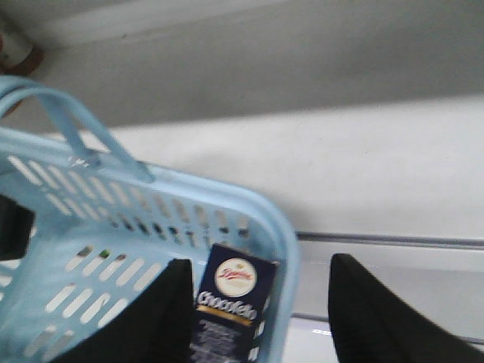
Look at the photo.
In this camera frame, the fingers aim at the handle at column 11, row 90 once they move up.
The basket lies ahead of the gripper tips, along the gripper axis, by 0.235m.
To grasp the handle at column 11, row 90, the jaws have to slide left.
The camera is separated from the handle at column 11, row 90 by 0.245m.
With respect to the gripper tips, the lateral displacement of the basket is 0.126m left.
